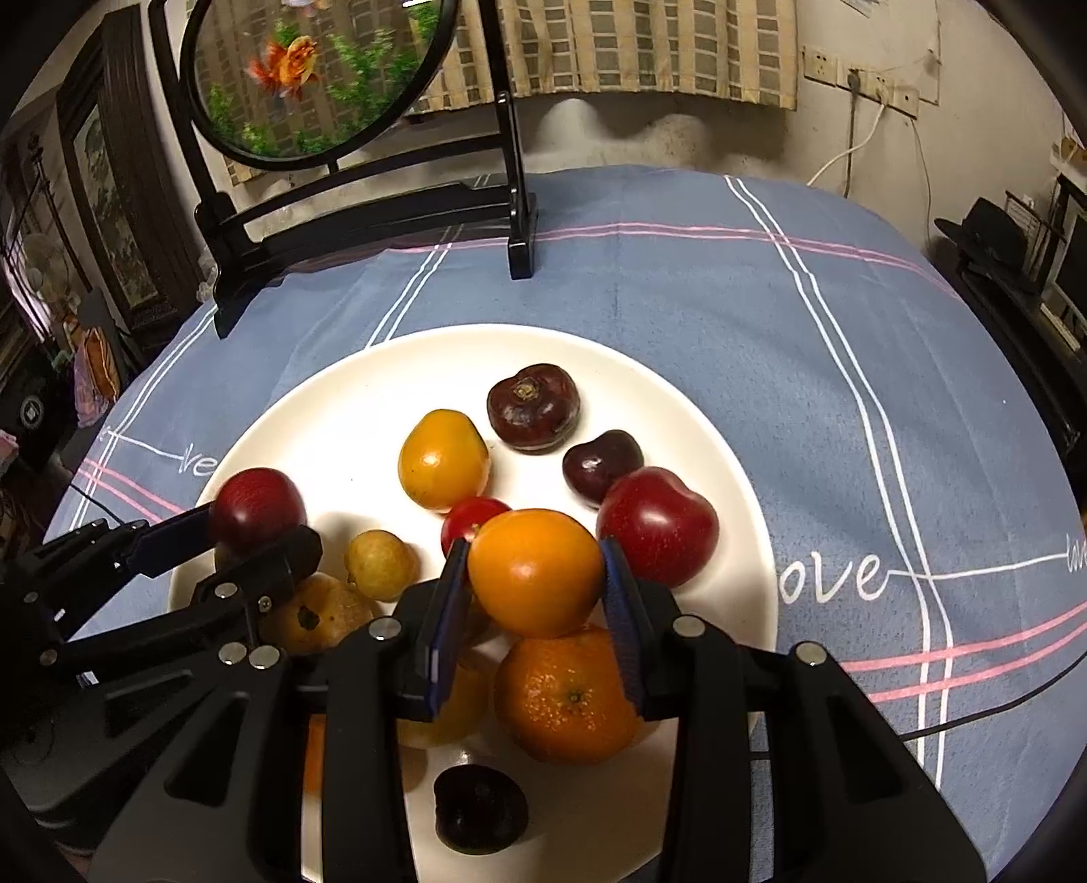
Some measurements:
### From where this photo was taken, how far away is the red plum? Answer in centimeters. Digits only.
12

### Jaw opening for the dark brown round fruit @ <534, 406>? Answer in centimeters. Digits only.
4

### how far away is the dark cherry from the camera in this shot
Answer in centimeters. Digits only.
15

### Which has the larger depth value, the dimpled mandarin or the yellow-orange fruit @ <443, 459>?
yellow-orange fruit

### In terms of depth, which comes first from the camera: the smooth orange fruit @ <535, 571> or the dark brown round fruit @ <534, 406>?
smooth orange fruit

